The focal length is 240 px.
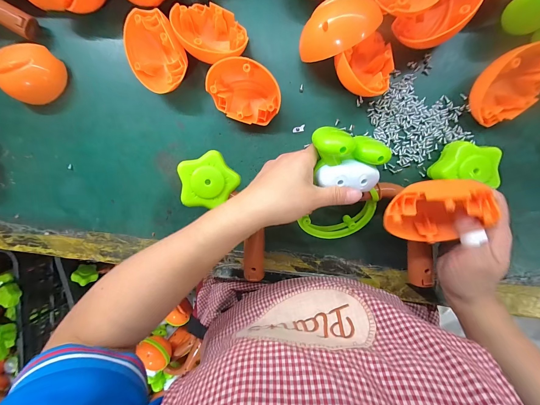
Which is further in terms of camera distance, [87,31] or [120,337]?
[87,31]

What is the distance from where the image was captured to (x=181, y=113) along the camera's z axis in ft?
1.111

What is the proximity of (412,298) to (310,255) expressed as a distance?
0.500ft

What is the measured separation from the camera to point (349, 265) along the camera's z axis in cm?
33.7

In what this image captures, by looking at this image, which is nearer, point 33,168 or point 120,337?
point 120,337

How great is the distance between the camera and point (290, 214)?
8.92 inches

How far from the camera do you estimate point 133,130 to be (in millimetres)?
352

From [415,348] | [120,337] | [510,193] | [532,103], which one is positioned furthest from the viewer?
[510,193]

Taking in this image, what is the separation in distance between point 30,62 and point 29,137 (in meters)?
0.107

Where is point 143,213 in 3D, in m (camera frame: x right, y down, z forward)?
(-0.188, 0.016, 0.358)

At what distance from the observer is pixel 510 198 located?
314 mm

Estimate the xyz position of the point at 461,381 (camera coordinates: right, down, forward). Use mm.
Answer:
(129, 121, 163)

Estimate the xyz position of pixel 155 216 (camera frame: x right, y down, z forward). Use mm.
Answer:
(-171, 20, 357)

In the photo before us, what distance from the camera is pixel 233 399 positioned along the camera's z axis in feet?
0.495

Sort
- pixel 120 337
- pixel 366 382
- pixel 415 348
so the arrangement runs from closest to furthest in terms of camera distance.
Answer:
pixel 366 382, pixel 415 348, pixel 120 337

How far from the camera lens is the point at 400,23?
10.88 inches

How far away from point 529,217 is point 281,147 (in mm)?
334

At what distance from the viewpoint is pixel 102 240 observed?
371mm

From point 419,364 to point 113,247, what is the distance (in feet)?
1.322

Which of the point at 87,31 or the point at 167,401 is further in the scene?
the point at 87,31

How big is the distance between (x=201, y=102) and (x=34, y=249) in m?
0.355

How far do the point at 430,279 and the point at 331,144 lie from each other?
214 mm

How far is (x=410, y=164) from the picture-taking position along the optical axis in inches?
12.24
